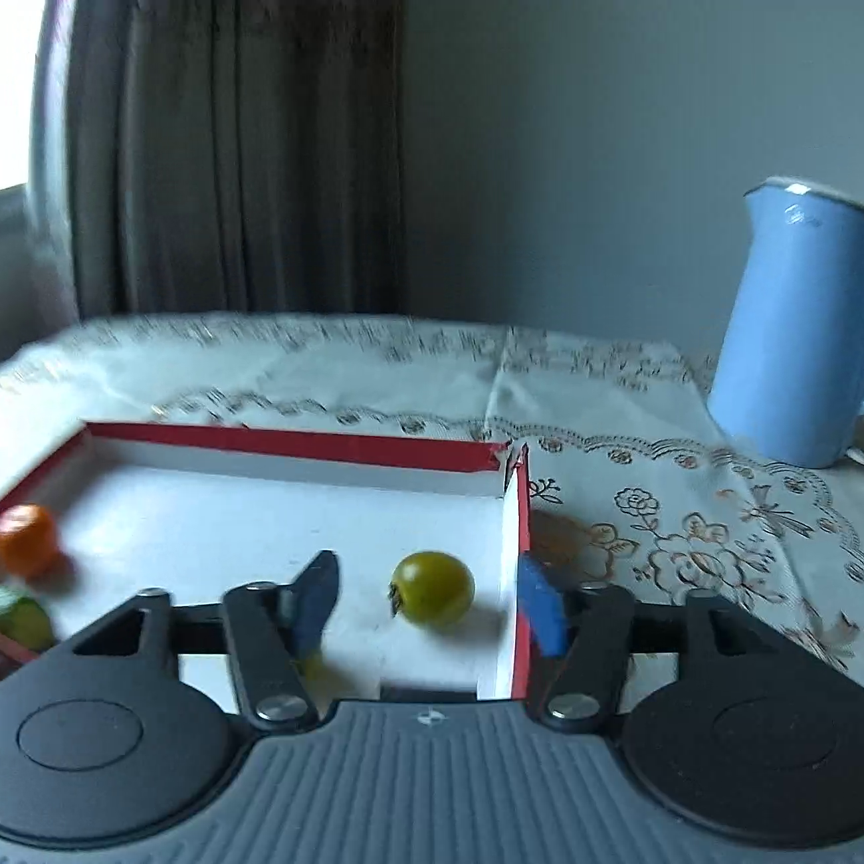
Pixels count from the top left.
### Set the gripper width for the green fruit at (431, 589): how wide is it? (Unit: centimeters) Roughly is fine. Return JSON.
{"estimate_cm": 4}

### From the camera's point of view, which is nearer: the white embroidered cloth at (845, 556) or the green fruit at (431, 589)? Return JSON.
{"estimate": "green fruit"}

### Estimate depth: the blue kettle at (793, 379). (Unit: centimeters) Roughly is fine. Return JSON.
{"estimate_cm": 32}

